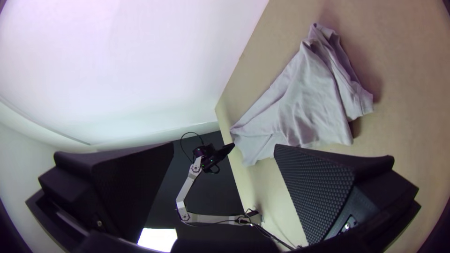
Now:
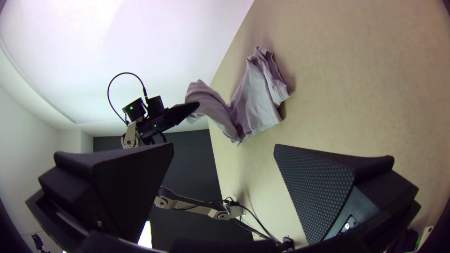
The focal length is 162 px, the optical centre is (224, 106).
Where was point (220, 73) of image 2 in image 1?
[229, 91]
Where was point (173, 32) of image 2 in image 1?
[175, 63]
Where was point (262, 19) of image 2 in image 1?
[270, 49]
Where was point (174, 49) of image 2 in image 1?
[179, 77]
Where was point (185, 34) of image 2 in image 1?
[187, 63]
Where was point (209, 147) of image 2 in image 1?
hidden
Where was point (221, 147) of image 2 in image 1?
[237, 161]
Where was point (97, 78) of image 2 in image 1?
[105, 110]
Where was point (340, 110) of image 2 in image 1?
hidden
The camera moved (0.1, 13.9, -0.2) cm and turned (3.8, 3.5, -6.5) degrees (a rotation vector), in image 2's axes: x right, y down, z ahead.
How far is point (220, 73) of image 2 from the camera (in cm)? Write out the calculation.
Match in image 1: (229, 91)
Lens distortion: small
With the camera's turn undone = (229, 91) rotated by (-3.8, -3.5, 6.5) degrees = (220, 102)
Disparity in y = 102 - 73 = 29 px
Pixels from centre = 102 - 106 = -4 px
Depth = (focal length · move down - pixels from centre · move ahead) / disparity = (162 · 13.9 - (-4) · (-0.2)) / 29 = (2251.8 - 0.8) / 29 = 2251 / 29 = 77.6 cm
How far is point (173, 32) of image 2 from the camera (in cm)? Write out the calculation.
Match in image 1: (175, 63)
Lens distortion: too large to triangulate
Depth ≈ 53.7 cm
